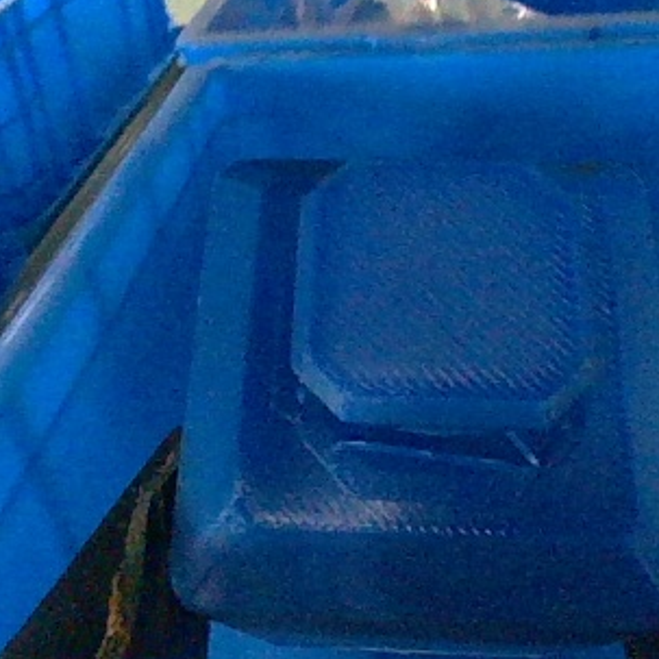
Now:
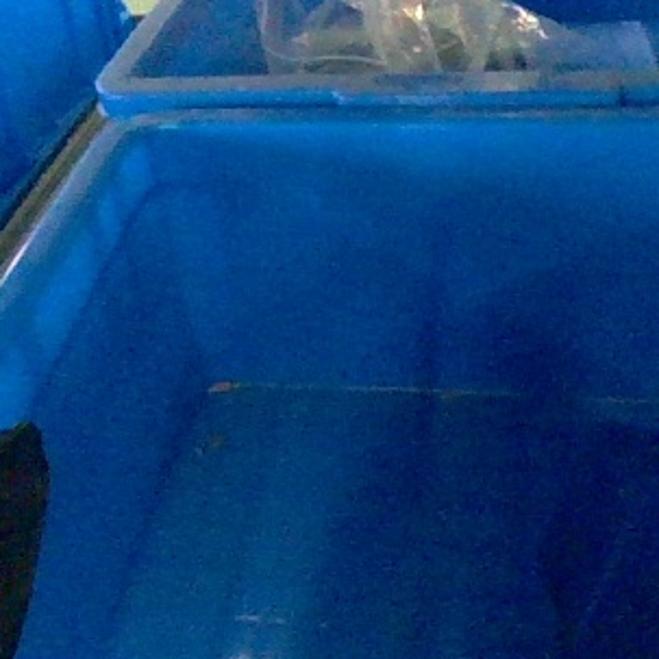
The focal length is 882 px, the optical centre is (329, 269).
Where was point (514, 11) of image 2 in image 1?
[515, 9]
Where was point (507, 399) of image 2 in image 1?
hidden
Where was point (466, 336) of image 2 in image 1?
hidden
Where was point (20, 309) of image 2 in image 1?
[144, 175]
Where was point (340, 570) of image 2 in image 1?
hidden
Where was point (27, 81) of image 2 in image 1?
[95, 71]
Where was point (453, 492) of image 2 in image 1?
hidden
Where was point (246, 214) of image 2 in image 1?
[300, 138]
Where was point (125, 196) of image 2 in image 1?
[207, 117]
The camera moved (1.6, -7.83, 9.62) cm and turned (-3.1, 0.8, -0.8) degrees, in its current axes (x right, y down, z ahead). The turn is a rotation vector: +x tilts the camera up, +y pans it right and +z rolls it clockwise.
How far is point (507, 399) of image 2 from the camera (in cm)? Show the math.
Match in image 1: hidden, so can't triangulate
Depth ≈ 44.3 cm
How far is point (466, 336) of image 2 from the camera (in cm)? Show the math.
Match in image 1: hidden, so can't triangulate
Depth ≈ 43.2 cm
